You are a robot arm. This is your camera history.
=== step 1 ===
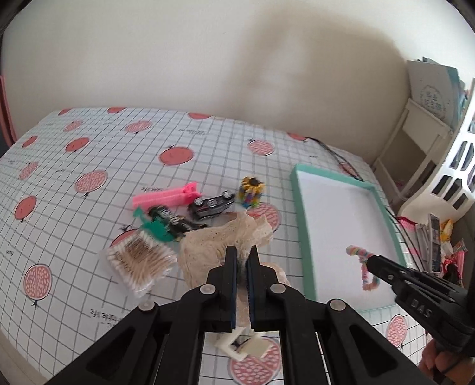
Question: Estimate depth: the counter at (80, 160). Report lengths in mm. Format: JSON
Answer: {"value_mm": 325}

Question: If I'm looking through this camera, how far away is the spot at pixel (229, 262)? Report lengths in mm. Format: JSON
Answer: {"value_mm": 102}

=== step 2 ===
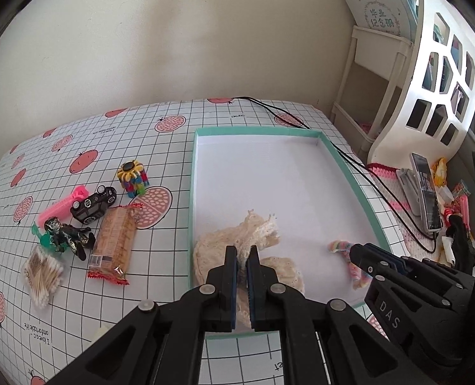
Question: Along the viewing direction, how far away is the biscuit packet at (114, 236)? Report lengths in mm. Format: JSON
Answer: {"value_mm": 178}

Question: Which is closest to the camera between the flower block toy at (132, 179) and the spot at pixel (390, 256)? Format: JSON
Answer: {"value": "spot at pixel (390, 256)"}

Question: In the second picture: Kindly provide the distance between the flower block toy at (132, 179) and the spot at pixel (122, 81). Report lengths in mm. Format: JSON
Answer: {"value_mm": 409}

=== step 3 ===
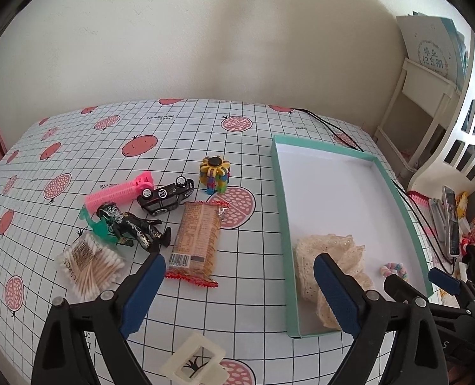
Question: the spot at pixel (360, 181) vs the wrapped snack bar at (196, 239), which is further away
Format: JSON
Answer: {"value": "spot at pixel (360, 181)"}

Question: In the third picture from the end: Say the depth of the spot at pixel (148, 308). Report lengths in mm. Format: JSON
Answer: {"value_mm": 61}

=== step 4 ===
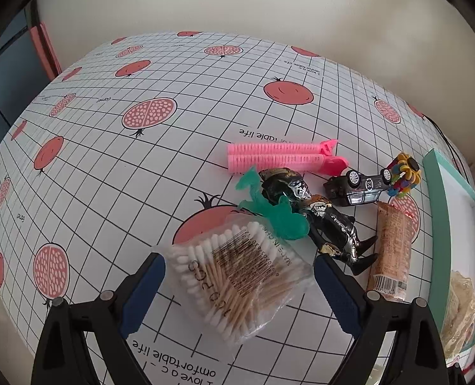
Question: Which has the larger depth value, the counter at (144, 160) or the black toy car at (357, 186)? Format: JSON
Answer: {"value": "counter"}

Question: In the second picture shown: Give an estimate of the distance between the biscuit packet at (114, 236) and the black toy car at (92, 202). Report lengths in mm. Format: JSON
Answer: {"value_mm": 68}

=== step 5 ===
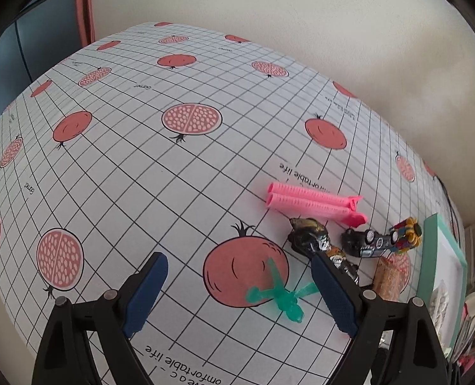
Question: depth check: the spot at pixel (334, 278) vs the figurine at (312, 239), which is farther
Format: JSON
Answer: {"value": "figurine at (312, 239)"}

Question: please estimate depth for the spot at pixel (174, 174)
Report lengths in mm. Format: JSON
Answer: {"value_mm": 178}

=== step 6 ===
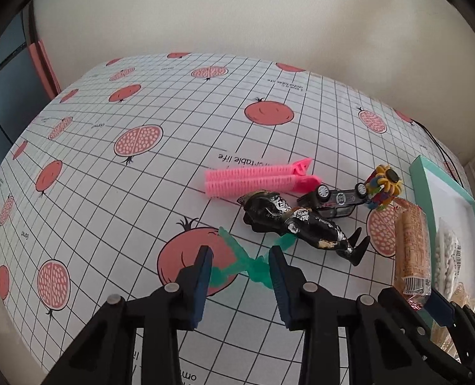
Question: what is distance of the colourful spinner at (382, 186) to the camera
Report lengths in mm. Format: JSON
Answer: {"value_mm": 157}

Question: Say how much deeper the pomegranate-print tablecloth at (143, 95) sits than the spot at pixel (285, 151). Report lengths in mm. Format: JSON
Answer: {"value_mm": 75}

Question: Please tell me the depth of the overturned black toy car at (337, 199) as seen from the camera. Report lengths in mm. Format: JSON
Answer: {"value_mm": 150}

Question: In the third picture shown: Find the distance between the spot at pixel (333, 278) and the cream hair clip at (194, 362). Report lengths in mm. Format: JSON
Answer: {"value_mm": 152}

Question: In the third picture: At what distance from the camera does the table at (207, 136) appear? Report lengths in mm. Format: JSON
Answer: {"value_mm": 351}

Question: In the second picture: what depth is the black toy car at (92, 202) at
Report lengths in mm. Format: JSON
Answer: {"value_mm": 202}

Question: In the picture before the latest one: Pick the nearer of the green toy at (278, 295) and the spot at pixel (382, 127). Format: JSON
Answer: {"value": "green toy at (278, 295)"}

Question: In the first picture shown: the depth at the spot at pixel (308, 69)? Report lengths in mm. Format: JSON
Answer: {"value_mm": 459}

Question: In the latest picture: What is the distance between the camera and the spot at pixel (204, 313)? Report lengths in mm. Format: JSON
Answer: {"value_mm": 130}

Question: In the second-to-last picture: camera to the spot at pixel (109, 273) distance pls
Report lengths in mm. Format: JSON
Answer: {"value_mm": 126}

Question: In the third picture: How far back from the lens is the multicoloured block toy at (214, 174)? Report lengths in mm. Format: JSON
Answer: {"value_mm": 234}

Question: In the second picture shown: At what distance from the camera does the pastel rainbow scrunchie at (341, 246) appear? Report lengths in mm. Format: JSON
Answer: {"value_mm": 200}

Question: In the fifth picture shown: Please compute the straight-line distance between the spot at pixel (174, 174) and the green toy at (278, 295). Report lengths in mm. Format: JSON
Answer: {"value_mm": 144}

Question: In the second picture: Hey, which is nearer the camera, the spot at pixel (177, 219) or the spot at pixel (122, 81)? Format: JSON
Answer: {"value": "spot at pixel (177, 219)"}

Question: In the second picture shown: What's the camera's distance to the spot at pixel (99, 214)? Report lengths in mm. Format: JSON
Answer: {"value_mm": 215}

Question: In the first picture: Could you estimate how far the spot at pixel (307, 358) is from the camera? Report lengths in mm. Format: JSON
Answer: {"value_mm": 39}

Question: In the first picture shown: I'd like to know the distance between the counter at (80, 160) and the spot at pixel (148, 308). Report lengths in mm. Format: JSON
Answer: {"value_mm": 425}

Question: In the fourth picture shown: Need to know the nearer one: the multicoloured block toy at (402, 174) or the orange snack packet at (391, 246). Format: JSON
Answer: {"value": "orange snack packet"}

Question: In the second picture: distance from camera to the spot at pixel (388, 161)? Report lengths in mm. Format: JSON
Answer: {"value_mm": 323}

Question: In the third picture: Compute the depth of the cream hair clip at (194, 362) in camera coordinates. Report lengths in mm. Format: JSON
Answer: {"value_mm": 126}

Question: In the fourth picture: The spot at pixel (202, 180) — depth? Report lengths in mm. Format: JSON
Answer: {"value_mm": 164}

